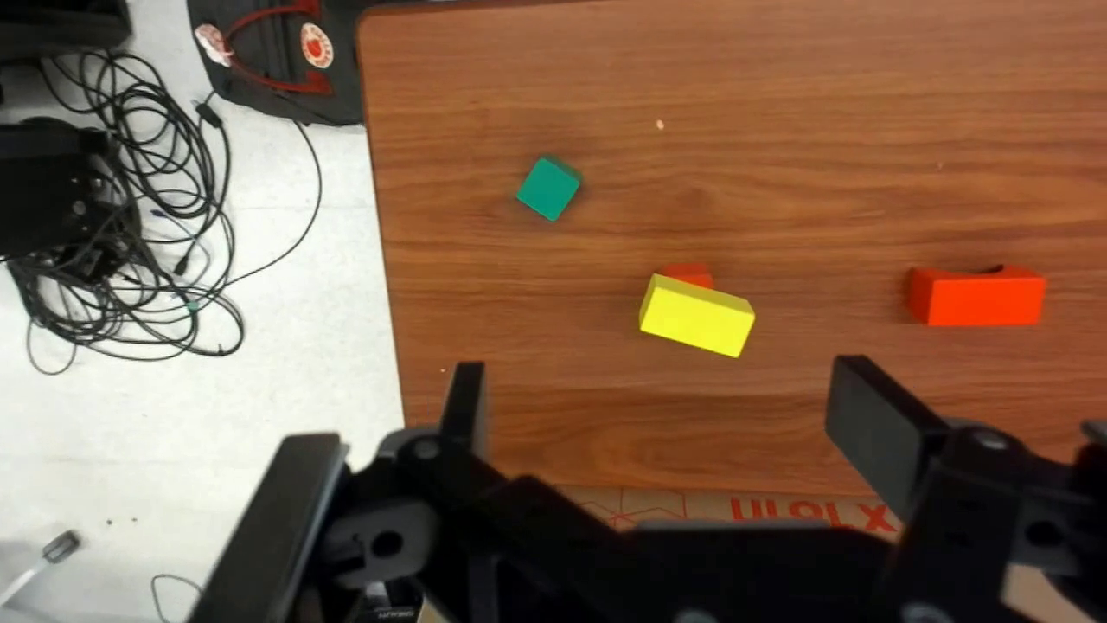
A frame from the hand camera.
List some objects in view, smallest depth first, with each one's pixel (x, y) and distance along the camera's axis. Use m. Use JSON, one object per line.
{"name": "orange block", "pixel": [1006, 295], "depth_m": 0.378}
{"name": "yellow block", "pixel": [674, 309], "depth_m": 0.378}
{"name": "green cube", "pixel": [551, 184], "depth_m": 0.394}
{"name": "orange block", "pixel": [694, 273], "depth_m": 0.428}
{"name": "cardboard box", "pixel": [627, 510], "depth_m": 0.479}
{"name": "black backpack", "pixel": [296, 60], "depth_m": 1.057}
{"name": "black cable", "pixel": [150, 283], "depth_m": 1.408}

